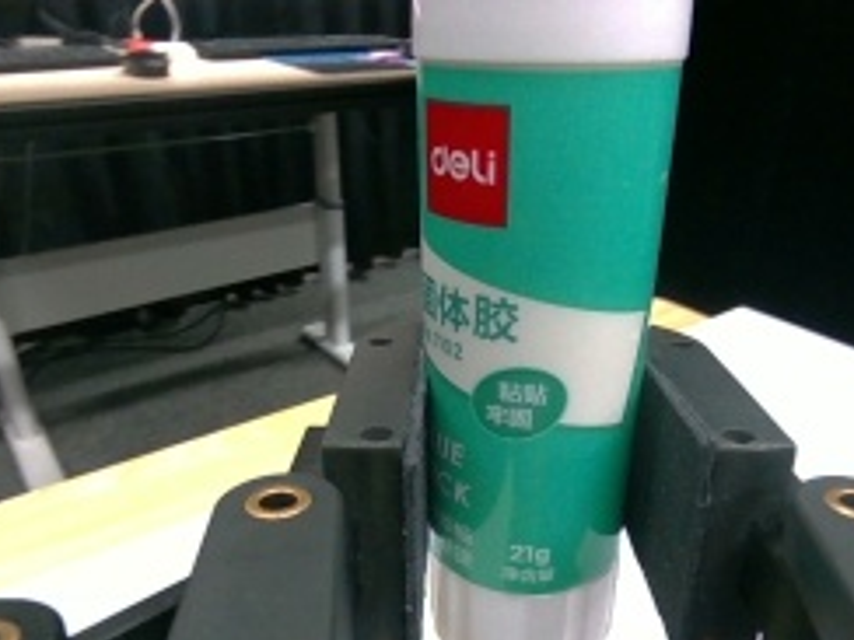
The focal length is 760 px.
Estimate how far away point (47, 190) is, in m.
1.750
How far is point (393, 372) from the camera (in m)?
0.098
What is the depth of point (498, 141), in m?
0.078
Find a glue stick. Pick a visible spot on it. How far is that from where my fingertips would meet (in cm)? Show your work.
Where the fingertips would meet: at (538, 464), depth ≈ 11.2 cm
Glue stick: at (547, 75), depth ≈ 7.4 cm
Forward = object depth - fingertip depth = 7.4 - 11.2 = -3.8 cm
Right of the fingertips ≈ -0.3 cm
Down from the fingertips ≈ -4.0 cm
Distance = √(forward² + right² + down²) = √((-3.8)² + (-0.3)² + (-4.0)²) = 5.5 cm
